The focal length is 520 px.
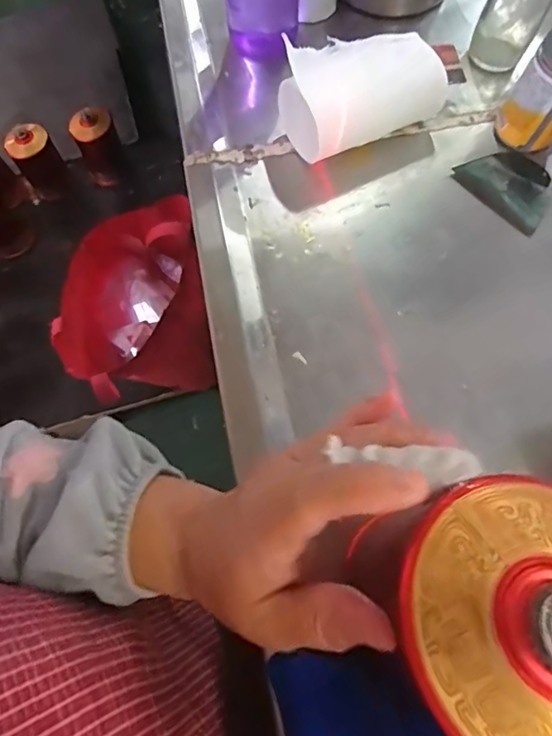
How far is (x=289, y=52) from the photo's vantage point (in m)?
0.401

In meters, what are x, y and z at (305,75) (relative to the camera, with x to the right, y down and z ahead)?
(0.026, -0.251, 0.407)

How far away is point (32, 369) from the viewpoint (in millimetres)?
1036

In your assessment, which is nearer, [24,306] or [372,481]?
[372,481]

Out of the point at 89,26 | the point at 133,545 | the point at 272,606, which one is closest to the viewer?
the point at 272,606

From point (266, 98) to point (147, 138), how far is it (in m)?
0.730

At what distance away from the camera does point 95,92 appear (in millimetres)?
1414

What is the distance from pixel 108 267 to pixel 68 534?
628mm

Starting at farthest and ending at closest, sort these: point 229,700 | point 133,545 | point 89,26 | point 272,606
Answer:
1. point 89,26
2. point 229,700
3. point 133,545
4. point 272,606

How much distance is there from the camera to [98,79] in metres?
1.392

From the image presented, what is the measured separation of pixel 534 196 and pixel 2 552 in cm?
46.7

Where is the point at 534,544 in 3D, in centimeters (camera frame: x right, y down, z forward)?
(8.5, 5.6, 19.3)

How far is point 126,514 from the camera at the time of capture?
0.296 metres

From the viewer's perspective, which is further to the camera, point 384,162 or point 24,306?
point 24,306

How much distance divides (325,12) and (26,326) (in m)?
0.824

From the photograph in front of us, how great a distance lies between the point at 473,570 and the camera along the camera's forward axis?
0.629 feet

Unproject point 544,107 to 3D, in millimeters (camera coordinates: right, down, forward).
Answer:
(216, -212, 398)

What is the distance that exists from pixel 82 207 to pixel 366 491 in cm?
107.5

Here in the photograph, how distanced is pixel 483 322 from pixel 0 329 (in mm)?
919

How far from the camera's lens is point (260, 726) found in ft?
1.104

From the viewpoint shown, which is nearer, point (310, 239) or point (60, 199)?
point (310, 239)

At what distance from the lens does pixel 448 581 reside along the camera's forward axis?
0.192 metres

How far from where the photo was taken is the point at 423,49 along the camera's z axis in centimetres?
39.6
